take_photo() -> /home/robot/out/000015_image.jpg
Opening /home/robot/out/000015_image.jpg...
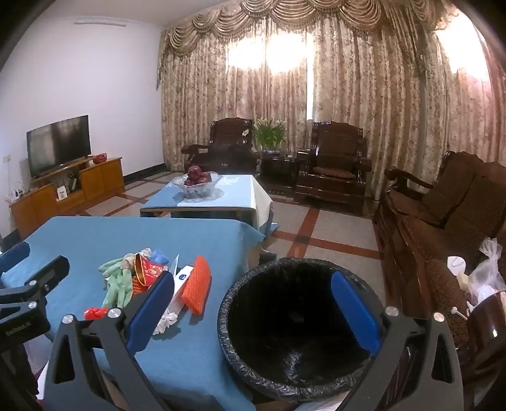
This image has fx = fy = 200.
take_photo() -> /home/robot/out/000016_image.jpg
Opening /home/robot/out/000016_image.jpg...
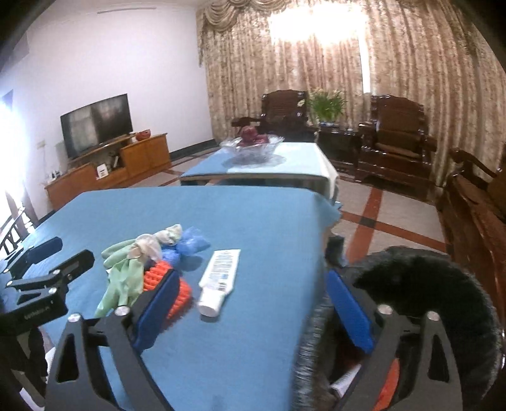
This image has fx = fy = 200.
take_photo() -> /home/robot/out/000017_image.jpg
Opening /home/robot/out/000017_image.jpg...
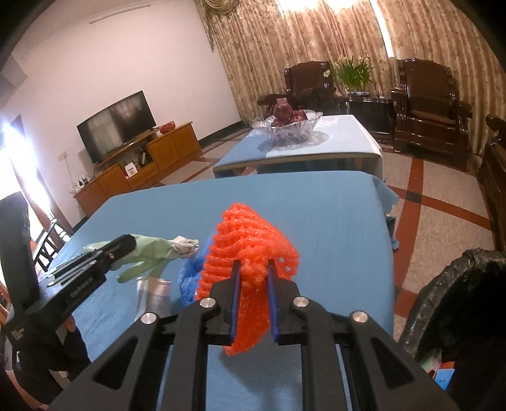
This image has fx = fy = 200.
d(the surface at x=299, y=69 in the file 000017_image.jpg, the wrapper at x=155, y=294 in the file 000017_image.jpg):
2.95 m.
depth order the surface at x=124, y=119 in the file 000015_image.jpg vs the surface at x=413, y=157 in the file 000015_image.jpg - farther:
The surface at x=124, y=119 in the file 000015_image.jpg.
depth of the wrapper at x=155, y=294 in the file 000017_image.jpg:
0.20 m.
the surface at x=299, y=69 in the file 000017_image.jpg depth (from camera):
2.09 m.
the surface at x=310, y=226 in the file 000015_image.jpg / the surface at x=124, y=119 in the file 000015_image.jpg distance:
3.62 m.
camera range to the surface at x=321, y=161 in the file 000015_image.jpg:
2.34 m.
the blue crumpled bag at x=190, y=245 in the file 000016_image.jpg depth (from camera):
0.30 m.
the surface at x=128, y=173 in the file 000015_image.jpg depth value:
3.14 m.
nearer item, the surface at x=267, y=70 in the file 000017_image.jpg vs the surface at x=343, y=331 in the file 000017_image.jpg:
The surface at x=343, y=331 in the file 000017_image.jpg.
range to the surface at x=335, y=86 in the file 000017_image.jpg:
2.01 m.
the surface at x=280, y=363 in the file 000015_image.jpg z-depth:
0.43 m.
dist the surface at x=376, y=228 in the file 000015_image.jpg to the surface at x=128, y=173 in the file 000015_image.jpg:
4.02 m.
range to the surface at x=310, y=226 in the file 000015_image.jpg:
1.71 m.
